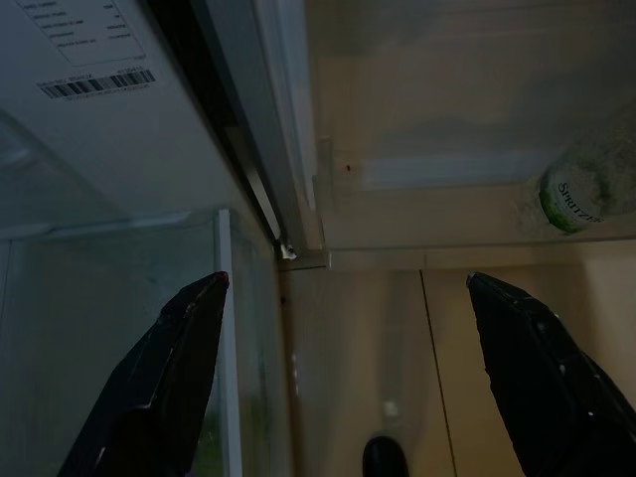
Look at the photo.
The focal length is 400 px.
The green bottle cap at pixel column 576, row 195 appears at a camera distance of 271 millimetres.
As the crow flies, the spot at pixel column 444, row 445 to the green bottle cap at pixel column 576, row 195 is 513 millimetres.
As far as I can tell, the spot at pixel column 179, row 161 is 260 millimetres from the camera.
